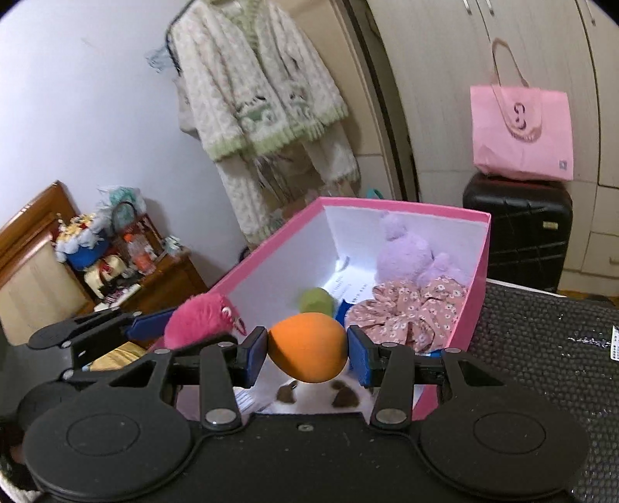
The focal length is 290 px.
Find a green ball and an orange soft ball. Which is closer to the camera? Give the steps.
Green ball: pixel (315, 301), depth ~ 31.1 cm
Orange soft ball: pixel (307, 348), depth ~ 13.0 cm
Depths: 13.0 < 31.1
Closer: orange soft ball
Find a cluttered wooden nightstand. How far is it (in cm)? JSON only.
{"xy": [155, 278], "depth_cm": 97.7}
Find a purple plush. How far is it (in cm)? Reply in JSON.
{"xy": [406, 252], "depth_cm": 27.1}
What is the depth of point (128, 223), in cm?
107.9
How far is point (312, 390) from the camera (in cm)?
18.1
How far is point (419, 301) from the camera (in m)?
0.242
